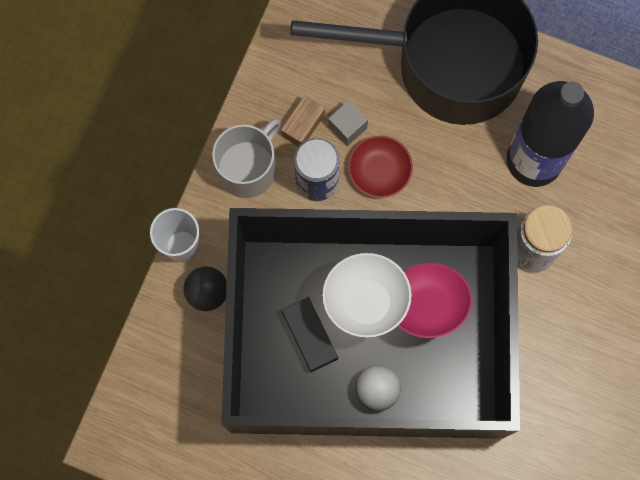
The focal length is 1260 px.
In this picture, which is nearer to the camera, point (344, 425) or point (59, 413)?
point (344, 425)

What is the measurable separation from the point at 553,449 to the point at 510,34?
647 millimetres

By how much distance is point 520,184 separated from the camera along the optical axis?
6.360ft

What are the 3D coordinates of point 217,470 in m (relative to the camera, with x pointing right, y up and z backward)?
(-0.150, -0.338, -1.848)

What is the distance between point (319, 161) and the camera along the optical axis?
182.2cm

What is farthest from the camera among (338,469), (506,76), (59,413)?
(59,413)

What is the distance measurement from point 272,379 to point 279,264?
0.17 m

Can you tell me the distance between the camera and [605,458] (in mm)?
1847

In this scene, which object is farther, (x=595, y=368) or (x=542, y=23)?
(x=542, y=23)

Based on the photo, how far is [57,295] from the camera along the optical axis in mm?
2858

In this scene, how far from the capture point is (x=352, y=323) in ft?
5.87

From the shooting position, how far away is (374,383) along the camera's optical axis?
180.5 centimetres

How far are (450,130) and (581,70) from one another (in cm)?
22.9

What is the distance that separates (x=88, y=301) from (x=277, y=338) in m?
1.07

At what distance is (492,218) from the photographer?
1753mm

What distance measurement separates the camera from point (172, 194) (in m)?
2.91

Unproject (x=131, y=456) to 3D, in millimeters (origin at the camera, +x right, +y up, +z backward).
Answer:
(-277, -318, -1853)
